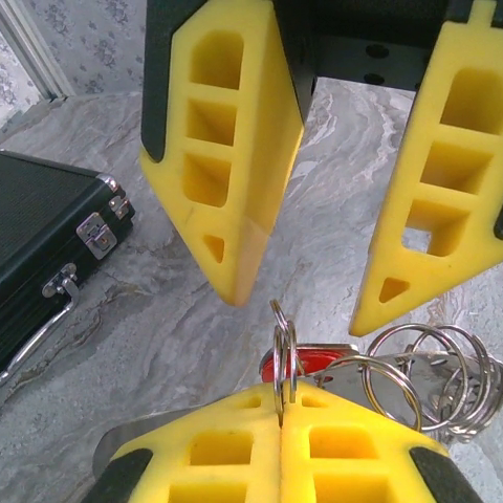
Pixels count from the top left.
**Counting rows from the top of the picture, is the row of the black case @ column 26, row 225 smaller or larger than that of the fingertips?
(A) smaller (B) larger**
A

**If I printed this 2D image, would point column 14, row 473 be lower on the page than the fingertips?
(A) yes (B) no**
A

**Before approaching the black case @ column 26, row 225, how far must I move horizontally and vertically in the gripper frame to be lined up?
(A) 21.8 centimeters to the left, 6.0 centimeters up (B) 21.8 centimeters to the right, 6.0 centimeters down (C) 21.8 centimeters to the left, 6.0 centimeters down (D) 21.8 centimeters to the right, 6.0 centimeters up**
C

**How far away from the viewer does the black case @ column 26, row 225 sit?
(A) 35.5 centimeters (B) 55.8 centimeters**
A

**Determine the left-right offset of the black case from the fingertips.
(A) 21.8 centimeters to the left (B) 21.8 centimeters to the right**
A

